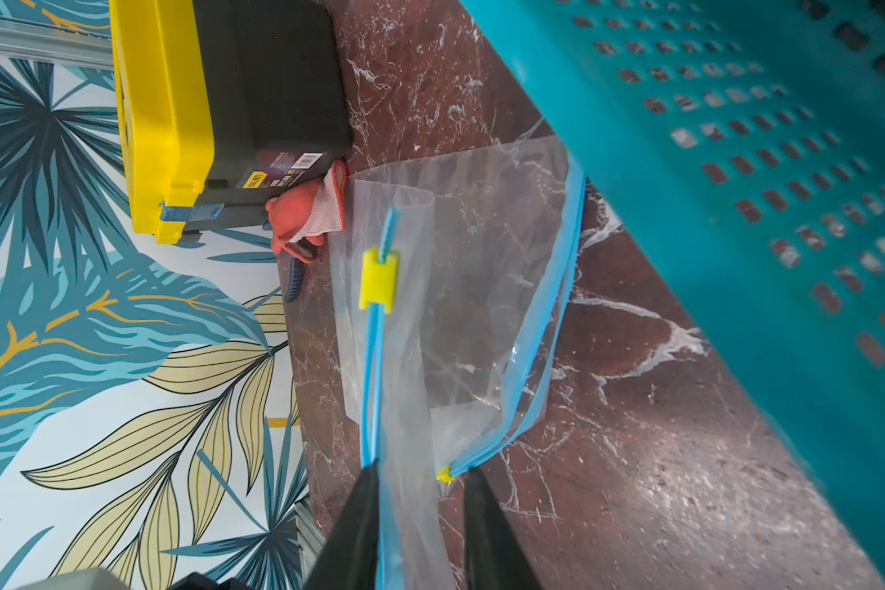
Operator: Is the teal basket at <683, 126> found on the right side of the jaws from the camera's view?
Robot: Yes
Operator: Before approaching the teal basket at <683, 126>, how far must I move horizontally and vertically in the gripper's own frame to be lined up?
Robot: 2.6 inches to the right, then 3.0 inches up
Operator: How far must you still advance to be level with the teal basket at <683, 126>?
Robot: 1.5 inches
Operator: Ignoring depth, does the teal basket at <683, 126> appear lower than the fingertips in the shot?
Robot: No
